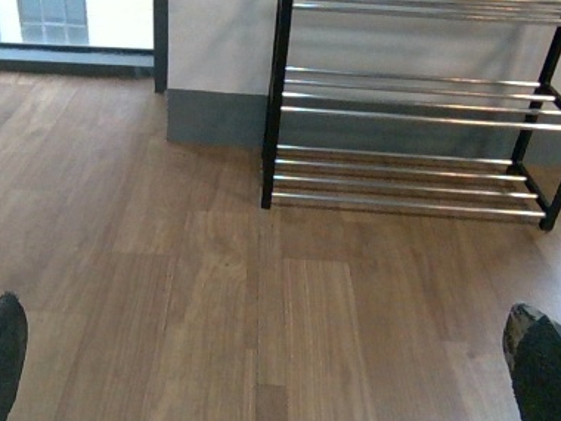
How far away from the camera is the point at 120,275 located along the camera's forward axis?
2.771 ft

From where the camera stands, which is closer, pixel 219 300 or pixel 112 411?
pixel 112 411

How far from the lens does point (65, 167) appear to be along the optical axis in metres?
1.089

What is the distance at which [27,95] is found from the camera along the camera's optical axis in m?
1.350

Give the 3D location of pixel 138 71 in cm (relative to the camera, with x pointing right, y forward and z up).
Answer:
(-37.8, 152.4, 36.9)

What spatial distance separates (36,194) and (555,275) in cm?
85.6

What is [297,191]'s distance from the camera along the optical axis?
1089 mm

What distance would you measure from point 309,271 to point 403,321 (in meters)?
0.154

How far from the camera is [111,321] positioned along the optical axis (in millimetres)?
768

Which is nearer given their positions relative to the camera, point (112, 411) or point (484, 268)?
point (112, 411)

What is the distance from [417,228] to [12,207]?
0.685 meters

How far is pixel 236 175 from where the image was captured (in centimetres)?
111.7

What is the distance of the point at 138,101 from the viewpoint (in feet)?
4.474

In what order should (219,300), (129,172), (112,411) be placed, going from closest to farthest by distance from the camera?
(112,411) → (219,300) → (129,172)

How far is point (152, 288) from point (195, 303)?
6.8 centimetres

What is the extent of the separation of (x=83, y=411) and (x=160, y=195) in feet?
1.500

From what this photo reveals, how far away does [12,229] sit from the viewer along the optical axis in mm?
910

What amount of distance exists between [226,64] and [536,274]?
25.80 inches

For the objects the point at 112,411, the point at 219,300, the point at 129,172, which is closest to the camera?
the point at 112,411

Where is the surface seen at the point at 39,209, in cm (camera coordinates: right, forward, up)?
(-41.1, 96.4, 0.2)

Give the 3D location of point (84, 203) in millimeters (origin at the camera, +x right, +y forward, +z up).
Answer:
(-340, 994, 13)

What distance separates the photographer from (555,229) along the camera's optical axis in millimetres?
1050

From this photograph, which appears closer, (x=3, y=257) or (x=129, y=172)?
(x=3, y=257)
